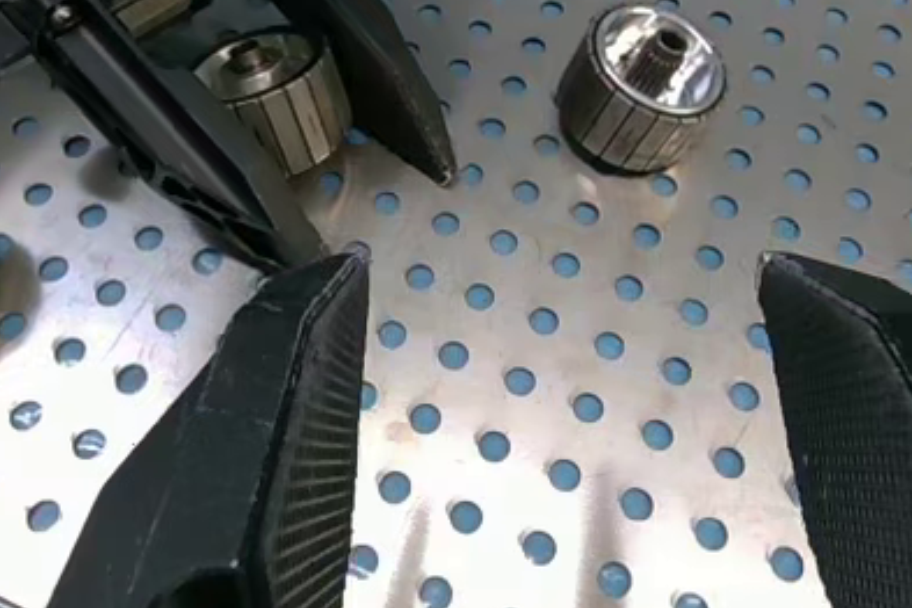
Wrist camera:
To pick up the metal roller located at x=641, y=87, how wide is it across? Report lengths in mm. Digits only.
35
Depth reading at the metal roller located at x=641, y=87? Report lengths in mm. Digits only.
217
